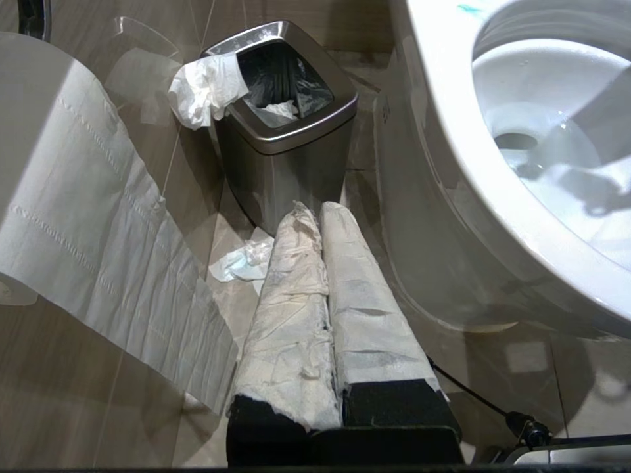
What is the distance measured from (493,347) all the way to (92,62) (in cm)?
74.7

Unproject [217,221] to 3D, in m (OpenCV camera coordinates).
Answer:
(-0.202, -0.031, 0.862)

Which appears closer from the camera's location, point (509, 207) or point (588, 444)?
point (509, 207)

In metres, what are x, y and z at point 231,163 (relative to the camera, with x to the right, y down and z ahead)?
(-0.141, -0.122, 0.705)

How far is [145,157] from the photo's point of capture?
48.7 cm

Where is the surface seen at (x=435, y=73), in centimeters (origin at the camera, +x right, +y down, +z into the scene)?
(12.7, -17.4, 46.6)

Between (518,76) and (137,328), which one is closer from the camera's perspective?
(137,328)

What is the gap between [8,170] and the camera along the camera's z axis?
0.152m

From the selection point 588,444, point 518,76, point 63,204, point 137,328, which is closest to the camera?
point 63,204

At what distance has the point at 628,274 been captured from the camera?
0.367 meters

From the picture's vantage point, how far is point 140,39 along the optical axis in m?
0.465

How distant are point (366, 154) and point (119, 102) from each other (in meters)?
0.626

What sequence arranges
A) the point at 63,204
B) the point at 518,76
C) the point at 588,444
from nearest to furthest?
the point at 63,204 → the point at 588,444 → the point at 518,76

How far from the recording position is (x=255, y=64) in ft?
2.280

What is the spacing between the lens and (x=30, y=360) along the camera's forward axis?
0.291 m

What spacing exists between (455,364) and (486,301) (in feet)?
0.468

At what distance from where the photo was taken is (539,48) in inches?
23.09

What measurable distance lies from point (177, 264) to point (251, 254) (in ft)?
1.586

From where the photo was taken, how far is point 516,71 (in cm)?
60.3

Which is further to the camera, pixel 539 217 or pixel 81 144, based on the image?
pixel 539 217

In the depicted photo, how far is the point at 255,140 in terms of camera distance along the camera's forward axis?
58.1cm

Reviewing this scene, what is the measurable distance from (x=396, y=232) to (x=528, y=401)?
1.182 feet

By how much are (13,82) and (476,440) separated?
0.766m
